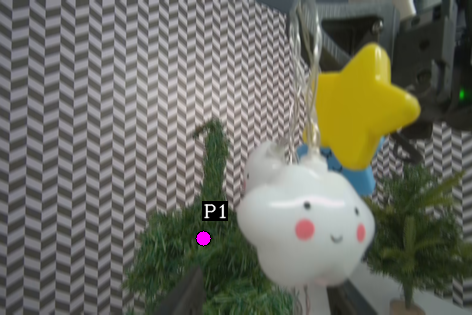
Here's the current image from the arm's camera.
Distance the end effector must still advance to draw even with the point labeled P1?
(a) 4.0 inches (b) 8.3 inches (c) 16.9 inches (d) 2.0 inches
a
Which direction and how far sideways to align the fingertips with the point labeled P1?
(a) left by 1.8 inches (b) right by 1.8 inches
a
